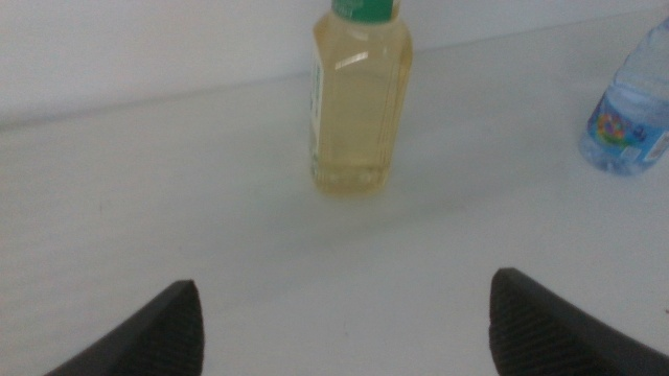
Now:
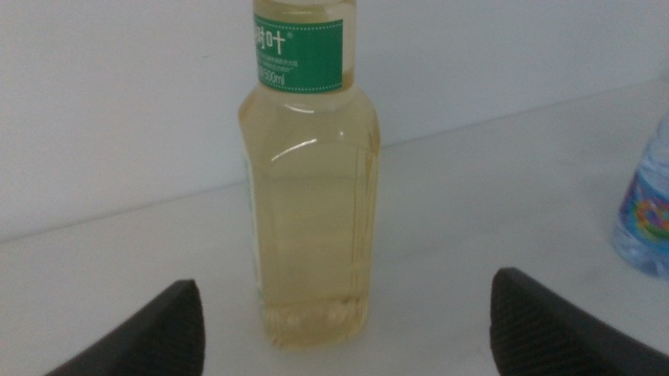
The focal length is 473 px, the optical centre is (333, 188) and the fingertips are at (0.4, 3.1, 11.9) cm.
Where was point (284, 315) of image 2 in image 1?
[329, 174]
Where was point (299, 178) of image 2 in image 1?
[352, 81]
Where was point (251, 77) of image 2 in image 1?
out of view
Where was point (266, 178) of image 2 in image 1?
[330, 80]
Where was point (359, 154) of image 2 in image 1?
[394, 67]
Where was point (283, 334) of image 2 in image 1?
[328, 186]
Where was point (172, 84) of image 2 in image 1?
out of view
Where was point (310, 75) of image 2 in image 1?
[369, 11]
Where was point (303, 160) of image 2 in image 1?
[357, 69]
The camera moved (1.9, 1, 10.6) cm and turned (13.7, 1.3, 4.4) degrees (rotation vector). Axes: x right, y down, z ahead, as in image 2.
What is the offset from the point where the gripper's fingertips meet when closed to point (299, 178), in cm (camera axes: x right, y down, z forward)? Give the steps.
In image 1: (352, 81)
Lens distortion: small
Corrected for the turn = (352, 81) rotated by (-13.7, -1.3, -4.4) degrees = (337, 195)
Parallax in x = 337 − 299 = 38 px
Pixels from centre = 337 − 333 = 4 px
Depth = (focal length × move right − pixels from centre × move ahead) / parallax = (473 × 1.9 − 4 × 10.6) / 38 = (898.7 − 42.4) / 38 = 856.3 / 38 = 22.5 cm
Right of the camera = (x − centre x) × depth / focal length = (299 − 333) × 22.5 / 473 = -1.6 cm
Down from the camera = (y − centre y) × depth / focal length = (178 − 188) × 22.5 / 473 = -0.5 cm
Offset = (right, down, depth) − fingertips = (-1.6, -0.5, 22.5) − (0.4, 3.1, 11.9) = (-2.0, -3.6, 10.6) cm
Between the fingers? no
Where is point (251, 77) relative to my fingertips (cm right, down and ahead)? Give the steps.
In image 1: out of view, so can't triangulate
Estimated depth ≈ 35.1 cm
Right of the camera = (x − centre x) × depth / focal length = (251 − 333) × 35.1 / 473 = -6.1 cm
Down from the camera = (y − centre y) × depth / focal length = (77 − 188) × 35.1 / 473 = -8.2 cm
Offset = (right, down, depth) − fingertips = (-6.1, -8.2, 35.1) − (0.4, 3.1, 11.9) = (-6.5, -11.3, 23.2) cm
Between the fingers? no
